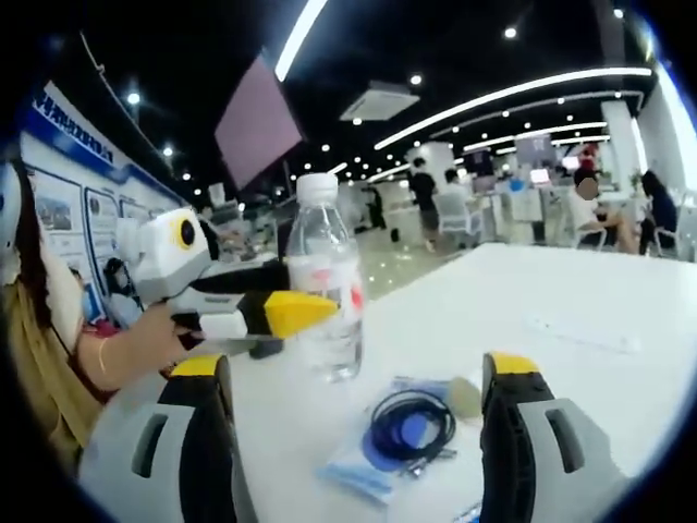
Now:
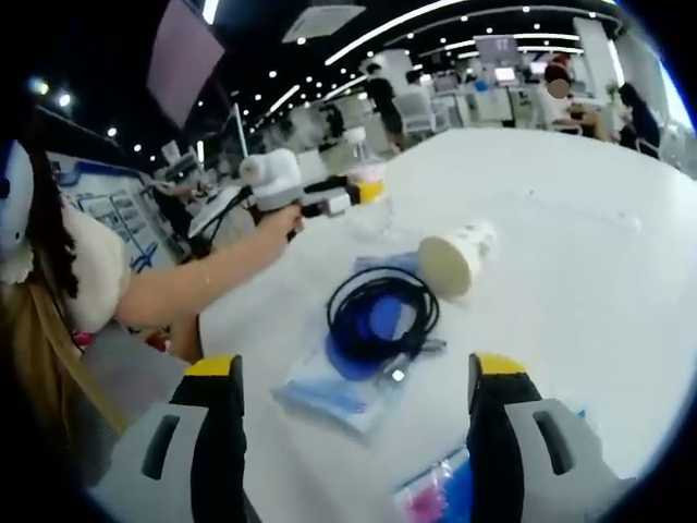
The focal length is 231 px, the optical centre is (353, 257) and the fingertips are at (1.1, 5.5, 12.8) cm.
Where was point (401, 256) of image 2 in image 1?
[431, 382]
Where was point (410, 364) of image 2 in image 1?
[427, 464]
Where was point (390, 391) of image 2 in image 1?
[410, 481]
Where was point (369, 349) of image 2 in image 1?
[399, 451]
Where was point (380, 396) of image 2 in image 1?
[402, 483]
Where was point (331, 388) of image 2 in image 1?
[363, 473]
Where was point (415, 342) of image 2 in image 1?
[434, 450]
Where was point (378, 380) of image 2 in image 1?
[402, 473]
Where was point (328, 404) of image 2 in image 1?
[360, 484]
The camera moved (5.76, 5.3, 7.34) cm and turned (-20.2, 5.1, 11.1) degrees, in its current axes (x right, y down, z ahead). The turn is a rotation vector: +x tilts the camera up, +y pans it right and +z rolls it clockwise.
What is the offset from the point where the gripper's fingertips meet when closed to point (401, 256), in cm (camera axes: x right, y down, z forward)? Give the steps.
In image 1: (431, 382)
Lens distortion: too large to triangulate
Depth ≈ 28.5 cm
Right of the camera = (x - centre x) × depth / focal length = (401 - 353) × 28.5 / 231 = 5.9 cm
Down from the camera = (y - centre y) × depth / focal length = (256 - 257) × 28.5 / 231 = -0.1 cm
From the fingertips = (right, down, depth) - fingertips = (5.9, -0.1, 28.5) - (1.1, 5.5, 12.8) = (4.8, -5.6, 15.7) cm
Would the fingertips close on that exact spot? no
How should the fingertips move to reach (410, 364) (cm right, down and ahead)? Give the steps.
In image 1: (427, 464)
Lens distortion: too large to triangulate
Depth ≈ 18.8 cm
Right of the camera ≈ 5.1 cm
Down from the camera ≈ 9.7 cm
From the fingertips = (right, down, depth) - fingertips = (5.1, 9.7, 18.8) - (1.1, 5.5, 12.8) = (4.0, 4.2, 6.0) cm
Would the fingertips close on that exact spot? no
